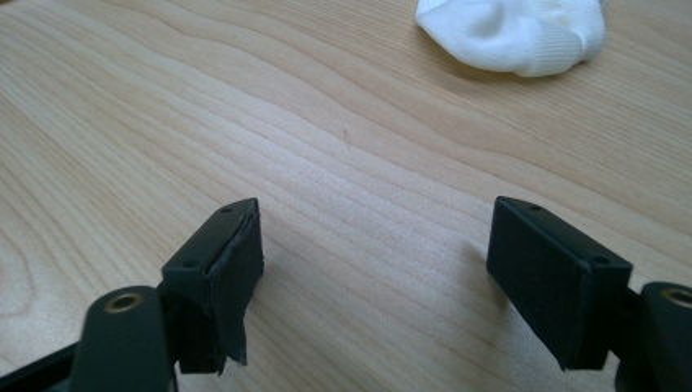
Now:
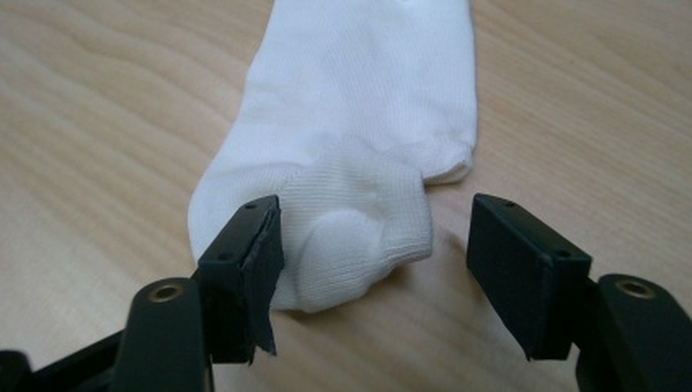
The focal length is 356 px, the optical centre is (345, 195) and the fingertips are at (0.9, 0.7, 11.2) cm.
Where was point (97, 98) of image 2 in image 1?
[194, 72]
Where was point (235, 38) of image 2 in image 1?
[316, 24]
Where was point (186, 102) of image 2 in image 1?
[279, 76]
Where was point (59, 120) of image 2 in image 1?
[161, 90]
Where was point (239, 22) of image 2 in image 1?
[317, 11]
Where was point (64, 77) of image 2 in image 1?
[161, 55]
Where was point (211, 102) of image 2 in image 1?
[303, 76]
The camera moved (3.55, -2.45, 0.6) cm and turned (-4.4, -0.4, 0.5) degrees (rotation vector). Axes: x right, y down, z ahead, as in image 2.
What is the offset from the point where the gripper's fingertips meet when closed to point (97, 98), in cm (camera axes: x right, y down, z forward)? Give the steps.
In image 1: (194, 72)
Lens distortion: small
Without the rotation = (194, 72) rotated by (4.4, 0.4, -0.5) degrees = (191, 42)
Disparity in x = 191 - 97 = 94 px
Pixels from centre = 191 - 345 = -154 px
Depth = (focal length × move right - pixels from centre × move ahead) / disparity = (356 × 3.55 - (-154) × 0.6) / 94 = (1263.8 - (-92.4)) / 94 = 1356.2 / 94 = 14.4 cm
Right of the camera ≈ -10.2 cm
Down from the camera ≈ -4.0 cm
From the fingertips = (right, down, depth) - fingertips = (-10.2, -4.0, 14.4) - (0.9, 0.7, 11.2) = (-11.1, -4.7, 3.2) cm
Between the fingers? no
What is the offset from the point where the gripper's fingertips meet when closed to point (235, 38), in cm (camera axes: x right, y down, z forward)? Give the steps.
In image 1: (316, 24)
Lens distortion: small
Without the rotation = (316, 24) rotated by (4.4, 0.4, -0.5) degrees = (316, -11)
Disparity in x = 316 - 235 = 81 px
Pixels from centre = 316 - 345 = -29 px
Depth = (focal length × move right - pixels from centre × move ahead) / disparity = (356 × 3.55 - (-29) × 0.6) / 81 = (1263.8 - (-17.4)) / 81 = 1281.2 / 81 = 15.8 cm
Right of the camera = (x - centre x) × depth / focal length = (235 - 345) × 15.8 / 356 = -4.9 cm
Down from the camera = (y - centre y) × depth / focal length = (38 - 195) × 15.8 / 356 = -7.0 cm
From the fingertips = (right, down, depth) - fingertips = (-4.9, -7.0, 15.8) - (0.9, 0.7, 11.2) = (-5.8, -7.7, 4.6) cm
Between the fingers? no
